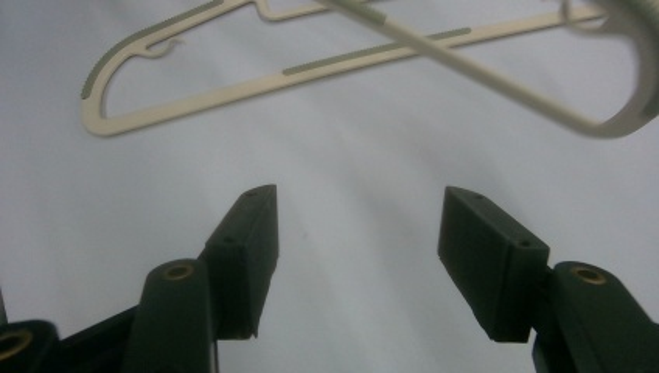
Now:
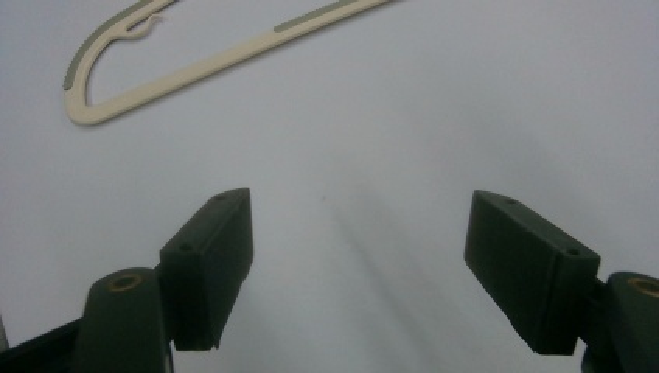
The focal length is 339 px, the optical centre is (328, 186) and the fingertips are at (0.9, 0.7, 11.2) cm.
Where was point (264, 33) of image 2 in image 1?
[274, 74]
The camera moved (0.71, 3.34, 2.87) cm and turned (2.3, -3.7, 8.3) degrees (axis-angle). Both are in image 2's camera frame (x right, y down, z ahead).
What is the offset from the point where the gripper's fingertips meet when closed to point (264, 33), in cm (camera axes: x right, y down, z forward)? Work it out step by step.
Same point in image 1: (274, 74)
Lens distortion: small
With the camera's turn undone = (274, 74) rotated by (-2.3, 3.7, -8.3) degrees = (282, 97)
Shift in y = 97 - 33 = 64 px
Pixels from centre = 97 - 186 = -89 px
Depth = (focal length × move down - pixels from centre × move ahead) / shift = (339 × 3.34 - (-89) × 2.87) / 64 = (1132.26 - (-255.43)) / 64 = 1387.69 / 64 = 21.7 cm
Right of the camera = (x - centre x) × depth / focal length = (264 - 328) × 21.7 / 339 = -4.1 cm
Down from the camera = (y - centre y) × depth / focal length = (33 - 186) × 21.7 / 339 = -9.8 cm
Offset = (right, down, depth) - fingertips = (-4.1, -9.8, 21.7) - (0.9, 0.7, 11.2) = (-5.0, -10.5, 10.5) cm
If I closed now, would that point be between the fingertips? no
